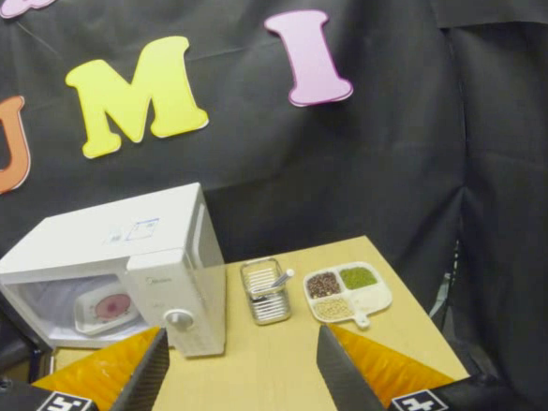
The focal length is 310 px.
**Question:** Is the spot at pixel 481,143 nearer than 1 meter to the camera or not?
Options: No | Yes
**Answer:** Yes

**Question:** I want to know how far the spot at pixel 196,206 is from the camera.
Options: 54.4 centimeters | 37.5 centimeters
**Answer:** 54.4 centimeters

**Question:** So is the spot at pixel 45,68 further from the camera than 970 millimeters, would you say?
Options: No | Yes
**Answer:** No

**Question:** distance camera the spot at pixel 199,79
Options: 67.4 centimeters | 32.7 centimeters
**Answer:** 67.4 centimeters

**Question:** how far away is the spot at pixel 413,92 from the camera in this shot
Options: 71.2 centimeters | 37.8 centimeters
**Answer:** 71.2 centimeters

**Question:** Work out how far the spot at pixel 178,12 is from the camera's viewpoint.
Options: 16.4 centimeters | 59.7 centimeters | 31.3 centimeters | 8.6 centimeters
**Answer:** 59.7 centimeters

